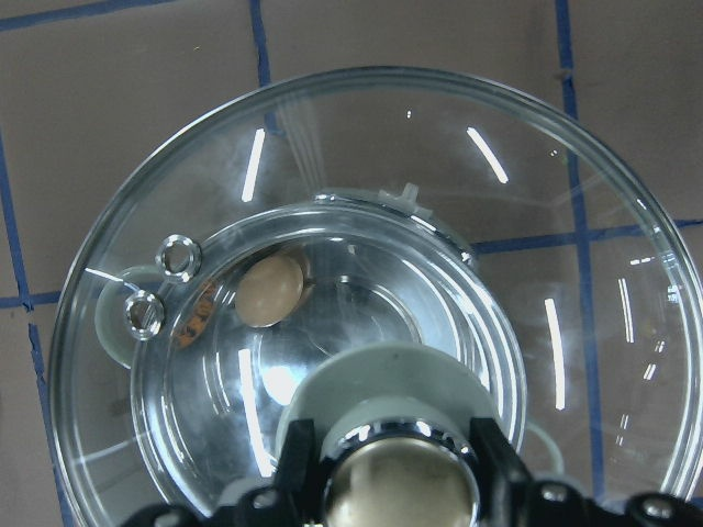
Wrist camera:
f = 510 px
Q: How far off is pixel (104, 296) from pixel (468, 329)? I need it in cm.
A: 18cm
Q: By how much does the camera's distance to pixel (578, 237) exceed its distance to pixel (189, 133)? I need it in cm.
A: 23cm
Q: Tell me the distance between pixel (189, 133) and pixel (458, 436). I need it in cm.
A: 14cm
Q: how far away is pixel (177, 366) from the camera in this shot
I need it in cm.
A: 23cm
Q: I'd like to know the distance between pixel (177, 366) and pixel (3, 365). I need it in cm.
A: 34cm
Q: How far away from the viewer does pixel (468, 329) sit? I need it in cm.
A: 28cm
